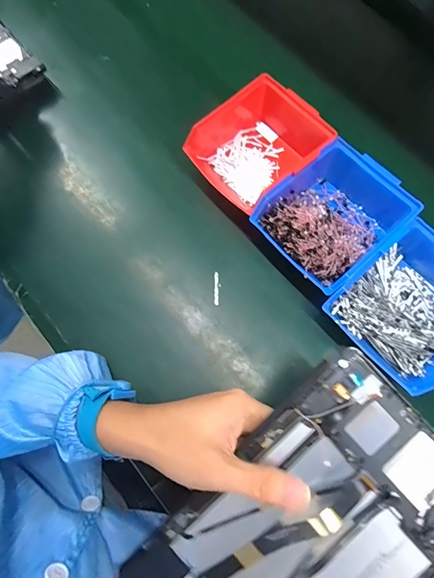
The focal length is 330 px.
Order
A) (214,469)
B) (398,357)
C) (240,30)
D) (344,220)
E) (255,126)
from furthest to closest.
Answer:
1. (240,30)
2. (255,126)
3. (344,220)
4. (398,357)
5. (214,469)

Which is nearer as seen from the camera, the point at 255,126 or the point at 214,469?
the point at 214,469

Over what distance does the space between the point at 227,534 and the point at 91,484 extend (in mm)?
226

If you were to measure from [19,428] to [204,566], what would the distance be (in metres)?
0.178

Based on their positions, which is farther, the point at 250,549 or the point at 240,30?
the point at 240,30

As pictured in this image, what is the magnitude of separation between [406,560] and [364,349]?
6.78 inches

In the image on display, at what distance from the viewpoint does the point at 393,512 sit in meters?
0.236

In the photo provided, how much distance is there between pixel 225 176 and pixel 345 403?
293mm

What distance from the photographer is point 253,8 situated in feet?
1.999

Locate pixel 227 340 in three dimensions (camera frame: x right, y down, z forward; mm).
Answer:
(11, 57, 365)

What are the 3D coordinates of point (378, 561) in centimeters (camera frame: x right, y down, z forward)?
(11.5, 19.3, 23.5)

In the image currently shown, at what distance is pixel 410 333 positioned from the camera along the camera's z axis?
345 millimetres

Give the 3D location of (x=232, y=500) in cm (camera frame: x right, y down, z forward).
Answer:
(1.2, 15.4, 24.2)

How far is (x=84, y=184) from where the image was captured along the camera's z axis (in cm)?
41.5

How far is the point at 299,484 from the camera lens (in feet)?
0.707

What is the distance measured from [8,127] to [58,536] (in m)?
0.491

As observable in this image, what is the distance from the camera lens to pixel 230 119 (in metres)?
0.425

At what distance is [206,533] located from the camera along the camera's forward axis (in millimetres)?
242

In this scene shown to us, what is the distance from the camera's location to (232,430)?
0.244m

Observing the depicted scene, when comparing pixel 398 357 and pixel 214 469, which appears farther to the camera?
pixel 398 357

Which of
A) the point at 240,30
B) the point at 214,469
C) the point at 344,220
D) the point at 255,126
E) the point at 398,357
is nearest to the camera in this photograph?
the point at 214,469

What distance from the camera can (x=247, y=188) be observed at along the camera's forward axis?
0.408m

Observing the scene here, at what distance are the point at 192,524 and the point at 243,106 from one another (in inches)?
17.31
